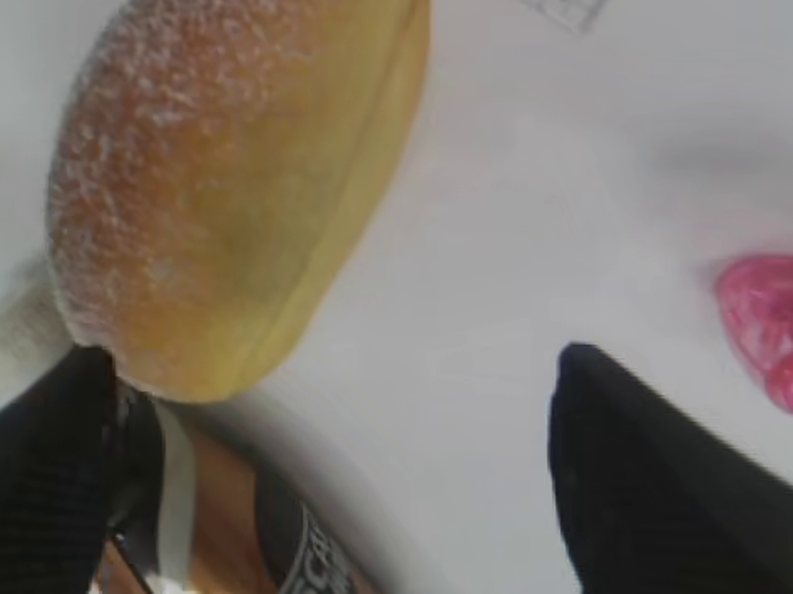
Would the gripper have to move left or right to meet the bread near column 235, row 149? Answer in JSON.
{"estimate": "left"}
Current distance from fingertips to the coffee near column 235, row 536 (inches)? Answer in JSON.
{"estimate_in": 4.3}
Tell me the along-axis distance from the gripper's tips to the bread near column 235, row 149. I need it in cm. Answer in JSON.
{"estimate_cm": 3.0}
